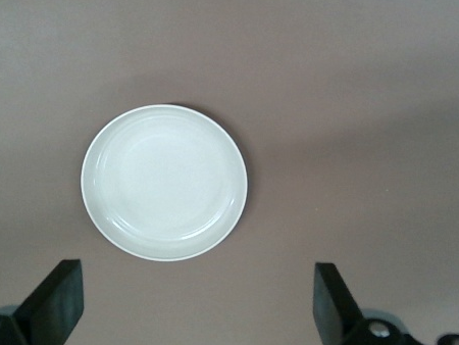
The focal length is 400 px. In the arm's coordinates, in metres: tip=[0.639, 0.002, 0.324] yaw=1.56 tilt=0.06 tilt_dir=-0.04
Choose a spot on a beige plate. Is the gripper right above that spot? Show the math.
Beige plate: at (164, 183)
Where the gripper would land: (216, 131)
Error right in the image ~ -0.066 m
Error up in the image ~ -0.069 m
Image right, in the arm's axes = (cos(yaw), sin(yaw)) = (cos(1.56), sin(1.56)) = (0.011, 1.000)
Image up, in the arm's axes = (-sin(yaw), cos(yaw)) = (-1.000, 0.011)
Move = error right * image right + error up * image up = -0.066 * (0.011, 1.000) + (-0.069) * (-1.000, 0.011) = (0.068, -0.067) m
Target = tip + move = (0.639, 0.002) + (0.068, -0.067) = (0.707, -0.065) m
Length of the move = sqrt(0.068**2 + (-0.067)**2) = 0.095 m
Lined up (within 0.02 m)? 0.095 >= 0.02, so no
